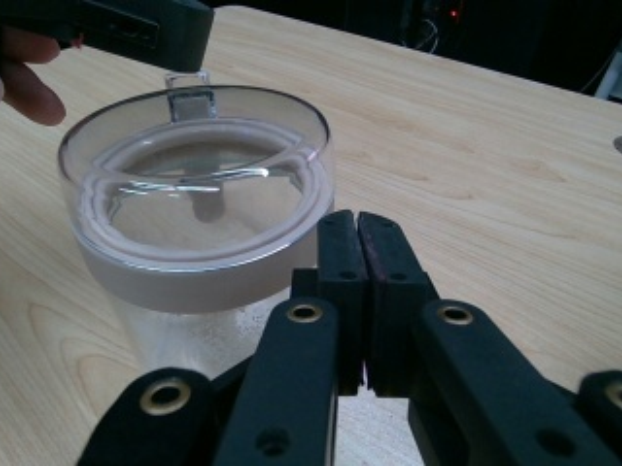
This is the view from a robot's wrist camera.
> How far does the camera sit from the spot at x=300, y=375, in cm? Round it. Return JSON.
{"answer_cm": 6}
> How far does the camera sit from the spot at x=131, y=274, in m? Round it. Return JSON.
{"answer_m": 0.11}
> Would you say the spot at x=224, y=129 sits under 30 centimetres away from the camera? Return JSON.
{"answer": true}
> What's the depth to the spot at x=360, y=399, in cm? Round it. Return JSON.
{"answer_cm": 17}
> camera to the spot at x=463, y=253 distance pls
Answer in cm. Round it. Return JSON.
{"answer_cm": 24}
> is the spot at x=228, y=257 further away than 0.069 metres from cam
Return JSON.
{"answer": true}
